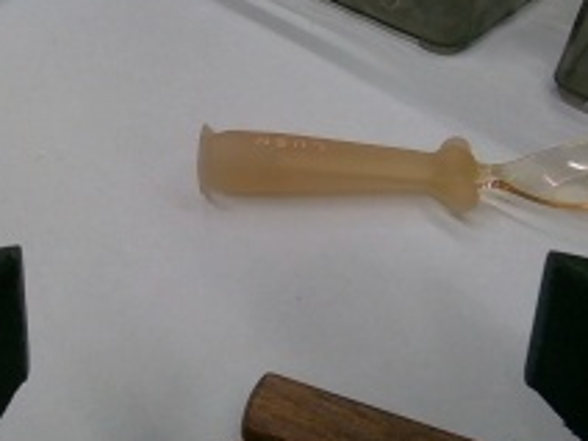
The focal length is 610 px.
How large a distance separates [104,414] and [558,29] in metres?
0.211

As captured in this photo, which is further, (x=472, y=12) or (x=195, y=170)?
(x=472, y=12)

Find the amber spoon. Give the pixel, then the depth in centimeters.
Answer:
(434, 170), 17.7 centimeters

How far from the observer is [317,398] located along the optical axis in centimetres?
12.9

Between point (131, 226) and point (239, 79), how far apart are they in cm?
7.7

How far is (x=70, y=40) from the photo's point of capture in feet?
0.804

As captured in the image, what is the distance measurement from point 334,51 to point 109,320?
13.6 cm

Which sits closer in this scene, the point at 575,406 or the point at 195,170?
the point at 575,406

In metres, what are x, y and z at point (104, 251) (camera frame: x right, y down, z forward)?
(-0.055, 0.009, 0.169)

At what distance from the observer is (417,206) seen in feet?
0.589

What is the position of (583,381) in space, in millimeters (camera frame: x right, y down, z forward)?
(39, 22, 88)

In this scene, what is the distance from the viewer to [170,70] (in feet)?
0.747

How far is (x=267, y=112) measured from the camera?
209 mm

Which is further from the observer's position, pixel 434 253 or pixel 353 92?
pixel 353 92

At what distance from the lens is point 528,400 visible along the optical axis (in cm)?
14.0

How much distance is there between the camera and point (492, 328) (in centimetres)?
15.2

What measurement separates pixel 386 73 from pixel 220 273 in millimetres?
104

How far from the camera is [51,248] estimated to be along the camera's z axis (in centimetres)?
16.9
